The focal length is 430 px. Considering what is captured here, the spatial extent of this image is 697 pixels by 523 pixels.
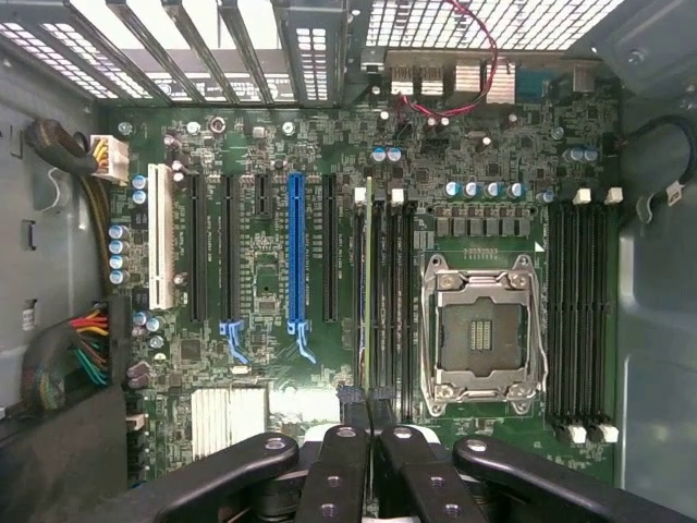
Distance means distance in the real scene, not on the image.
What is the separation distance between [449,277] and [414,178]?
6.6 centimetres

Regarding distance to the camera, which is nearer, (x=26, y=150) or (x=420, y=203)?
(x=26, y=150)

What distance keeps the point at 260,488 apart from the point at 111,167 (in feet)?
0.705

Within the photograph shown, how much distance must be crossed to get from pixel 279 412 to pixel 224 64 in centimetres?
20.1

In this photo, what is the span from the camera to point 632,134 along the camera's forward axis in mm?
258

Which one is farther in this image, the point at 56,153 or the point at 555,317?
the point at 555,317

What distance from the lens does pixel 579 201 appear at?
0.837 ft

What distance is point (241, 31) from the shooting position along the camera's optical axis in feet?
0.573

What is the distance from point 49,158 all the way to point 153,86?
0.220 ft

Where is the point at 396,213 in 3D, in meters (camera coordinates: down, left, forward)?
(-0.033, -0.030, 0.265)

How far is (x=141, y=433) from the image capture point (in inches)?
10.42

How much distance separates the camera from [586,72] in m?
0.248

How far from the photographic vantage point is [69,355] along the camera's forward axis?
219mm

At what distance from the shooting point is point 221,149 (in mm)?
265

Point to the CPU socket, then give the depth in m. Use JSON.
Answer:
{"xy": [481, 332], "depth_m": 0.271}

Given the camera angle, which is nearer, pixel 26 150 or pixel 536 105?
pixel 26 150

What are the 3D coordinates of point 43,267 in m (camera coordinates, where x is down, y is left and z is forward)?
(0.001, 0.153, 0.213)

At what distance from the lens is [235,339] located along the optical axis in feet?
0.844
